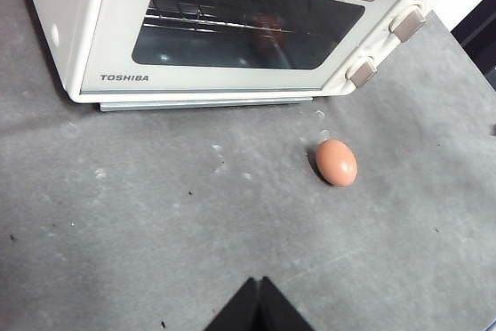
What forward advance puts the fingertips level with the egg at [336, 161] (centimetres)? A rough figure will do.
35 cm
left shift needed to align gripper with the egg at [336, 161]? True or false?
false
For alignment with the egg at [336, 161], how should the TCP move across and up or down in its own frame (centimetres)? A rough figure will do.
right by 9 cm; down by 6 cm
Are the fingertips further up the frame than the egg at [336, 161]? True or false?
false
